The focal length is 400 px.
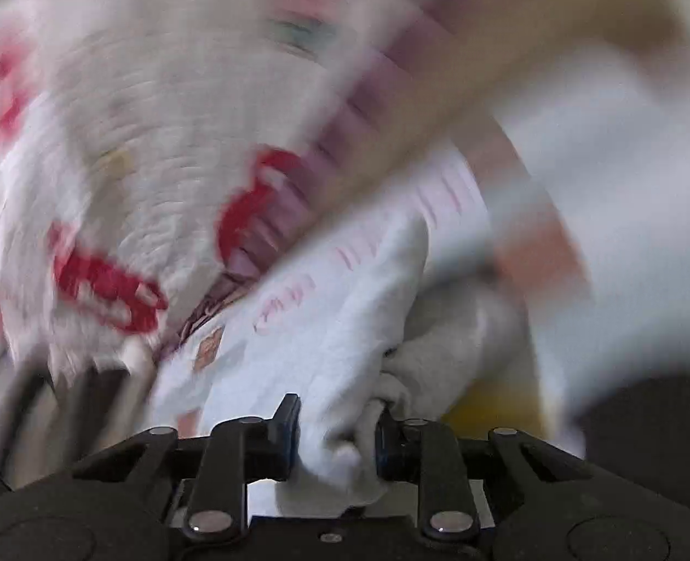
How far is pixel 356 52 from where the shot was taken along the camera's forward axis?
13.12 inches

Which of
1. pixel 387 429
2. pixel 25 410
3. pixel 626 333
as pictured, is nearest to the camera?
pixel 387 429

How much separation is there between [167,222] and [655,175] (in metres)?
0.490

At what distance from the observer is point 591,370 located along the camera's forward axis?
155 millimetres

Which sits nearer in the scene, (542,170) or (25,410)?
(542,170)

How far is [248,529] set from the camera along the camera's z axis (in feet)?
0.175

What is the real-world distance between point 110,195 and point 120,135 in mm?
87

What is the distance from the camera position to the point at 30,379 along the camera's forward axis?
497 mm

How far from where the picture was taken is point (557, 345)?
0.176 m

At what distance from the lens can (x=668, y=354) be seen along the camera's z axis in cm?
13.0

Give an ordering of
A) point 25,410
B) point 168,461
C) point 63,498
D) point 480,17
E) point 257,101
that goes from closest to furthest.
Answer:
point 63,498 < point 168,461 < point 480,17 < point 257,101 < point 25,410

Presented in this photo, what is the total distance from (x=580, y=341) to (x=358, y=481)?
0.130 m

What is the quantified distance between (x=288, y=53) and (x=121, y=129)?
0.672 ft

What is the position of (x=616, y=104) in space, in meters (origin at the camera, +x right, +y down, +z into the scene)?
(0.191, -0.127, 0.220)

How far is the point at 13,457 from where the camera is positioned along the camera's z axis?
0.398 metres

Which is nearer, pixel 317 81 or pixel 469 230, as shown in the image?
pixel 469 230

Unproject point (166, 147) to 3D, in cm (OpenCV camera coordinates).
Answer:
(-19.4, -15.0, 40.4)

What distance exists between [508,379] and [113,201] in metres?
0.480

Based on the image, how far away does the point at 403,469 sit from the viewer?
3.67 inches

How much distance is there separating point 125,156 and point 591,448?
1.632 ft

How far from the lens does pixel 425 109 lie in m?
0.378

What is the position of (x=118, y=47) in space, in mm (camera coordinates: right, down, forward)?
(-226, -244, 320)

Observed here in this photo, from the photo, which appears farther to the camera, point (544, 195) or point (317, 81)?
point (317, 81)
